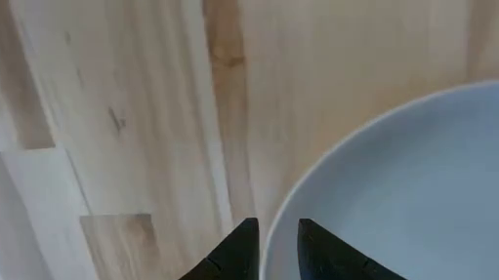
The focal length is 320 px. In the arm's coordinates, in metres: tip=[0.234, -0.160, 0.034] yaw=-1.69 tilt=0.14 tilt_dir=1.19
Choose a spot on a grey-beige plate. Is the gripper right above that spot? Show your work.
Grey-beige plate: at (426, 215)
Where the gripper would land: (286, 197)
Error right in the image ≈ 0.068 m
Error up in the image ≈ -0.011 m
Image right, in the arm's axes = (cos(yaw), sin(yaw)) = (cos(-1.69), sin(-1.69)) = (-0.119, -0.993)
Image up, in the arm's axes = (-sin(yaw), cos(yaw)) = (0.993, -0.119)
Move = error right · image right + error up · image up = 0.068 · (-0.119, -0.993) + (-0.011) · (0.993, -0.119) = (-0.019, -0.066) m
Goal = tip + move = (0.234, -0.160) + (-0.019, -0.066) = (0.215, -0.226) m
Length of the move = √((-0.019)² + (-0.066)²) = 0.069 m
Lined up (within 0.02 m)? 0.069 ≥ 0.02, so no
